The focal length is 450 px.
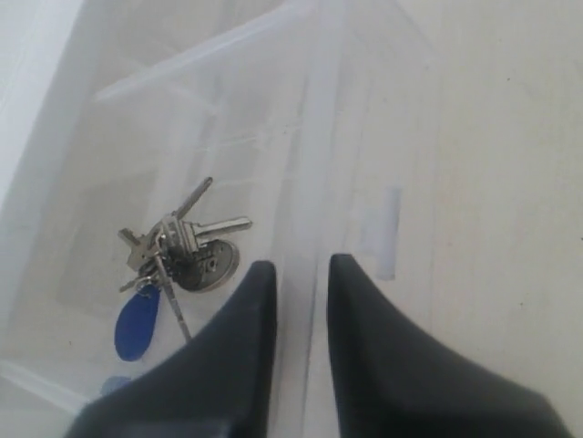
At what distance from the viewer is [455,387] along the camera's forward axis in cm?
6.4

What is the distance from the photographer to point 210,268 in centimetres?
23.3

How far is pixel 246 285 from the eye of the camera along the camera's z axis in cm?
10.3

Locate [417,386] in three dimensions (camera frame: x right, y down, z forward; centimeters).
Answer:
(1.8, 2.6, 6.4)

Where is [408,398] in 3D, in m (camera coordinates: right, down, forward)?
(0.016, 0.026, 0.060)

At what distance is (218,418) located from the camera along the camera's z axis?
0.05 m

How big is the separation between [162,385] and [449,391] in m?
0.04

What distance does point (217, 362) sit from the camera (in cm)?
7.1

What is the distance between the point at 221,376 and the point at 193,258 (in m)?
0.17

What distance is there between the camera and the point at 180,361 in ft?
0.23

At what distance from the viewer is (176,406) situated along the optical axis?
2.20 inches

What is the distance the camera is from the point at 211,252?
235 millimetres

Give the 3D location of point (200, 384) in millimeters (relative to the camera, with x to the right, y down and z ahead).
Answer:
(-12, 26, 63)

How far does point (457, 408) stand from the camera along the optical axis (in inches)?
2.23

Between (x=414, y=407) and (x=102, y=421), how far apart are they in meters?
0.04

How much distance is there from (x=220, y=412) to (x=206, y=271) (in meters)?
0.18
